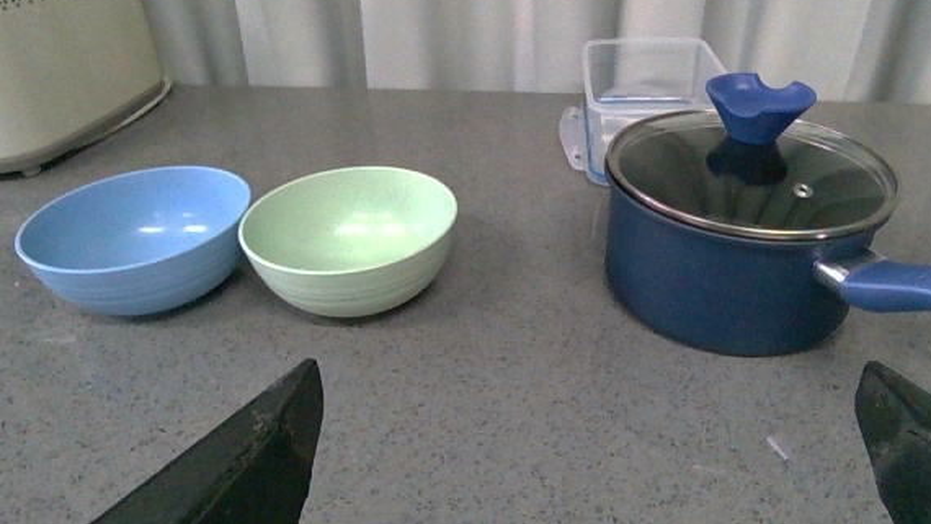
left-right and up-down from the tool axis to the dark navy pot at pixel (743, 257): Right by 10.5 cm, then down by 11.0 cm
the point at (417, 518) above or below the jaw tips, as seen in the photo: Below
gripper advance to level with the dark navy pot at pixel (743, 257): 20.8 cm
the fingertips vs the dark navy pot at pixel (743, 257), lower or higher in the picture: Lower
